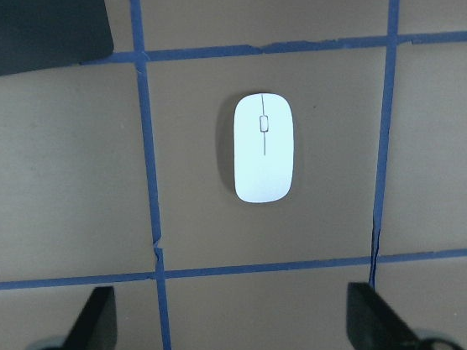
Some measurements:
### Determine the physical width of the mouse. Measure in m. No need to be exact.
about 0.06 m

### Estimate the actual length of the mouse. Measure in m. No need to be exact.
about 0.10 m

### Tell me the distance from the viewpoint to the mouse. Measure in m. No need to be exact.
about 0.36 m

